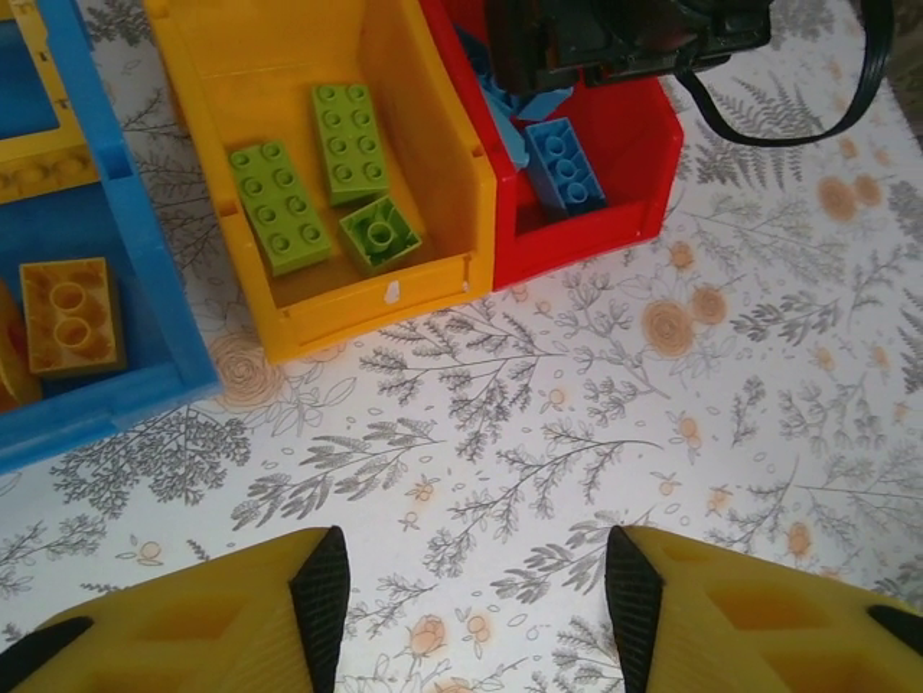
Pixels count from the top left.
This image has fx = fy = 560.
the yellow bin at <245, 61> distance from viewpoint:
12 in
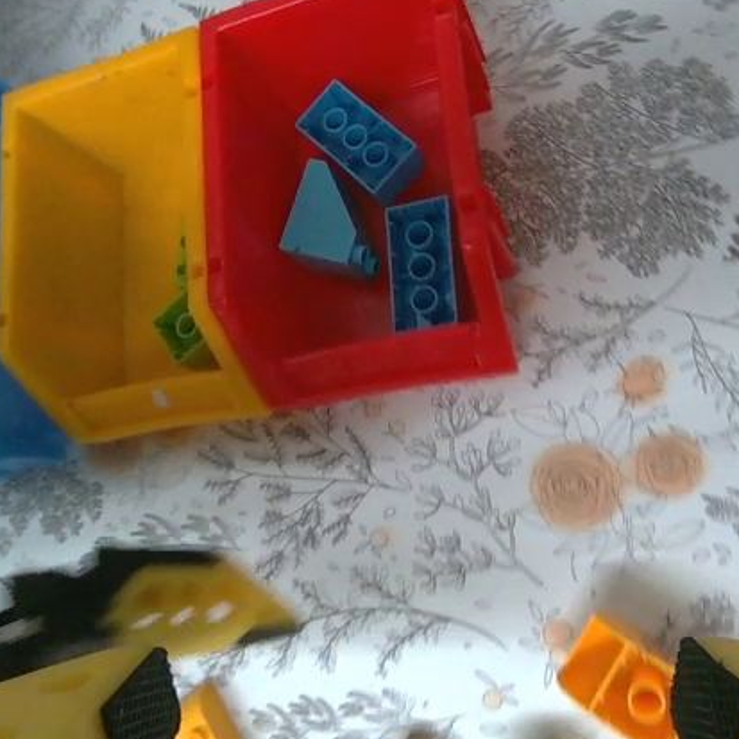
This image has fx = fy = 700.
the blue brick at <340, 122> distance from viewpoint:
14 in
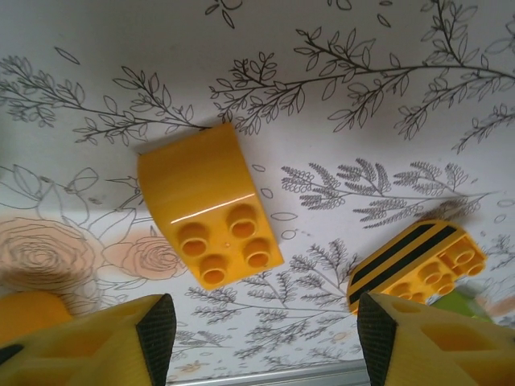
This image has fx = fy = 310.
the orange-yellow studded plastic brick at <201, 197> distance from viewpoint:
4 in
